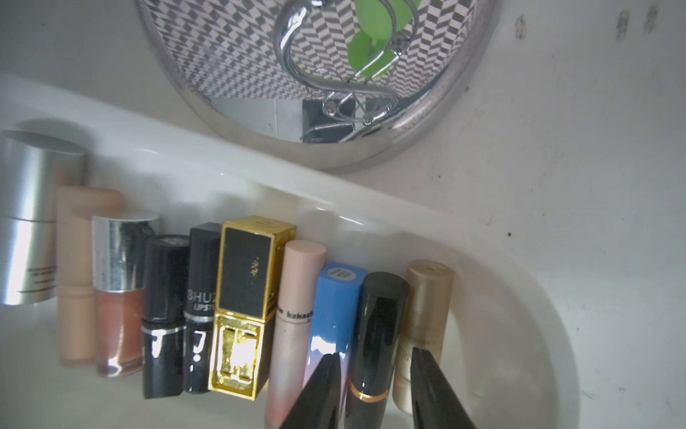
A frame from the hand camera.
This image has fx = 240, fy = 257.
Vertically, in the tool's frame, how far is it from the tool tip's line to the black lipstick at (382,316)? A correction of 1.0 centimetres up.
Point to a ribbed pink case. I can't find the ribbed pink case in this picture.
